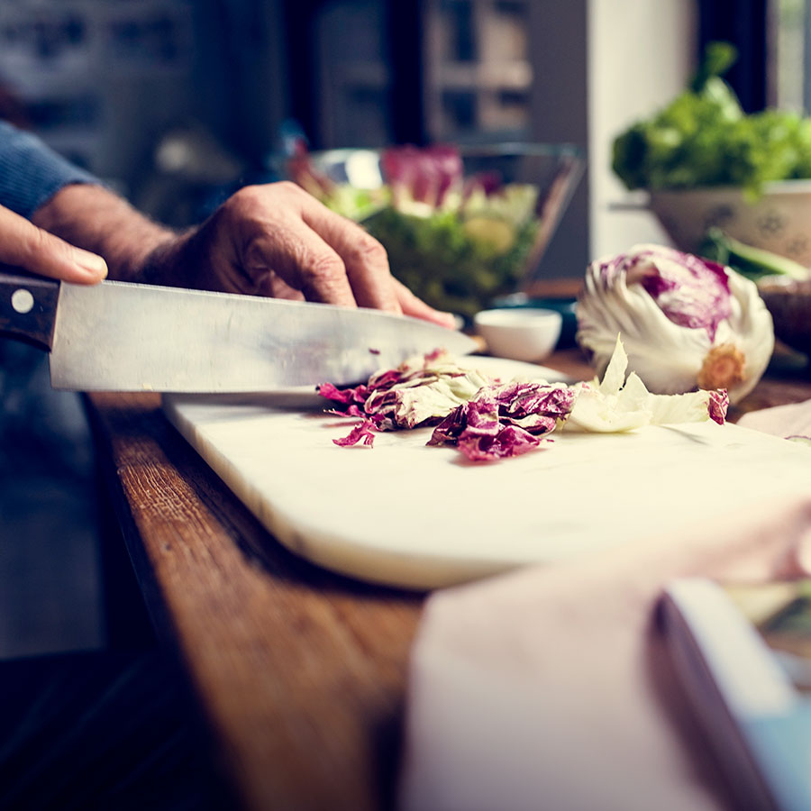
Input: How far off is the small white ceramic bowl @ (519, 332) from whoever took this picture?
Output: In this image, the depth of the small white ceramic bowl @ (519, 332) is roughly 80.0 centimetres.
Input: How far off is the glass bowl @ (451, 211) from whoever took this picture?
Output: In this image, the depth of the glass bowl @ (451, 211) is roughly 94.4 centimetres.
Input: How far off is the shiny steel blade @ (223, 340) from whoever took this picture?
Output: In this image, the depth of the shiny steel blade @ (223, 340) is roughly 66.7 centimetres.
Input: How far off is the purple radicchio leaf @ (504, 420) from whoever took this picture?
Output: In this image, the depth of the purple radicchio leaf @ (504, 420) is roughly 60.8 centimetres.
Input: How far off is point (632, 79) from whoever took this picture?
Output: In this image, the depth of point (632, 79) is roughly 128.7 centimetres.
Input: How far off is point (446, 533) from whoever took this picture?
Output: In this image, the depth of point (446, 533) is roughly 50.2 centimetres.
